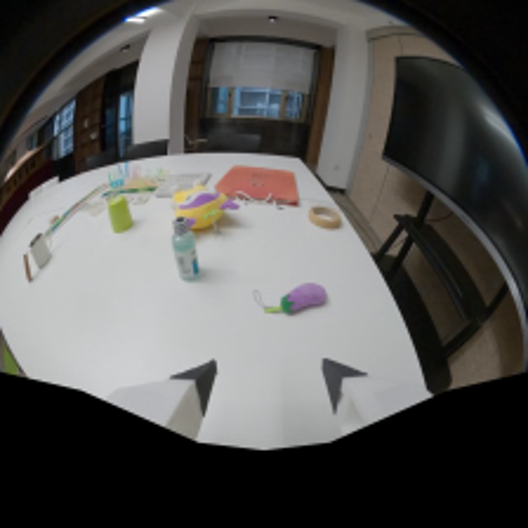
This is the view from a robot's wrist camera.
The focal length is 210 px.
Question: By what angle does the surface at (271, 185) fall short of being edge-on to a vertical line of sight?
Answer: 89°

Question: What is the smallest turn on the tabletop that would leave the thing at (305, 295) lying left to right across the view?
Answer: 23°

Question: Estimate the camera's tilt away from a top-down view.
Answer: 49°

